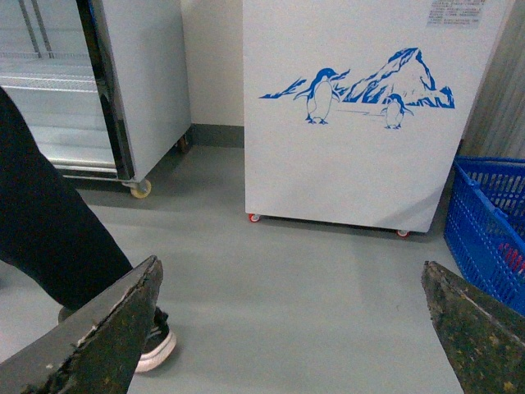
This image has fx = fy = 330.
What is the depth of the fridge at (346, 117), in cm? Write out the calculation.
Physical span ≈ 51.7 cm
Edge pixels: (244, 117), (467, 117)
Span in pixels = 467 - 244 = 223 px
Distance from the camera = focal length · physical span / span in pixels = 330 · 51.7 / 223 = 76.5 cm
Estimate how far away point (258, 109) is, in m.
0.80
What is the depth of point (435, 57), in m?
0.68
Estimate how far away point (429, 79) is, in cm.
70.2
